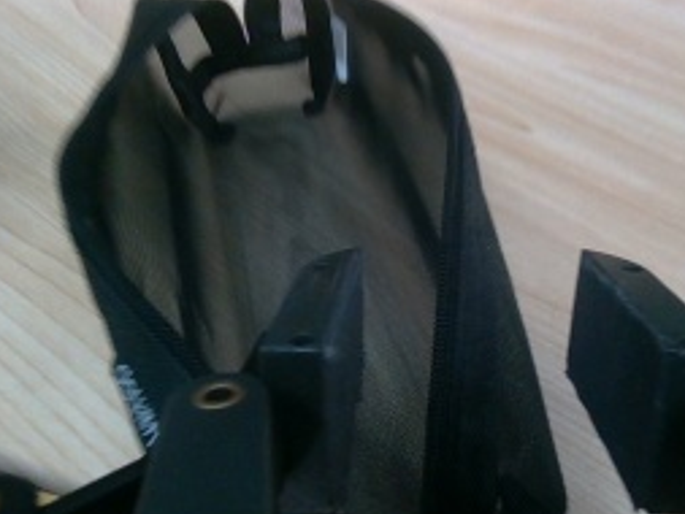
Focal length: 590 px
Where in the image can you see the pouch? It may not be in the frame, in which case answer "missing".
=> (228,220)
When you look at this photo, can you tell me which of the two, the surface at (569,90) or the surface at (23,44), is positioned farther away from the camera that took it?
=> the surface at (23,44)
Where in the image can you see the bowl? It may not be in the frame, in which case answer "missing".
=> missing
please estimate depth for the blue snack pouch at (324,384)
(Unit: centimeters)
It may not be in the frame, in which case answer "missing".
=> missing
